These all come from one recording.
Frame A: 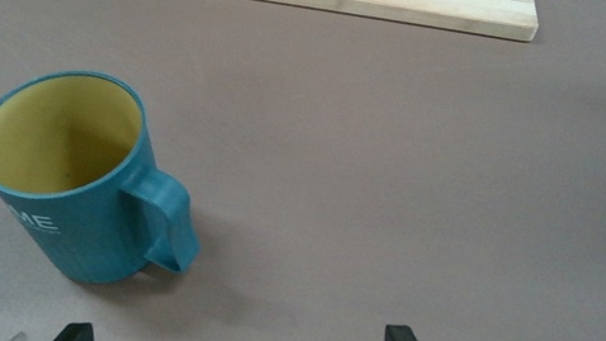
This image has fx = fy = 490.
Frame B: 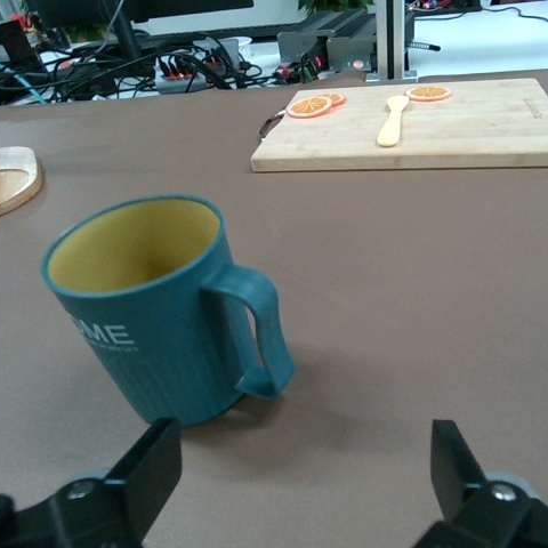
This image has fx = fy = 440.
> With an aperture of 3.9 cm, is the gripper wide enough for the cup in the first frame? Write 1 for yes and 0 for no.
0
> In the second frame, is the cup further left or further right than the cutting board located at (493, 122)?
Left.
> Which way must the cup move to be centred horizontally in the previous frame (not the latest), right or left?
Right.
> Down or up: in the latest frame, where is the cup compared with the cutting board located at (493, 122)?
Down.
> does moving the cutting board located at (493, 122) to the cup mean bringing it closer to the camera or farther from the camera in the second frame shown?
Closer.
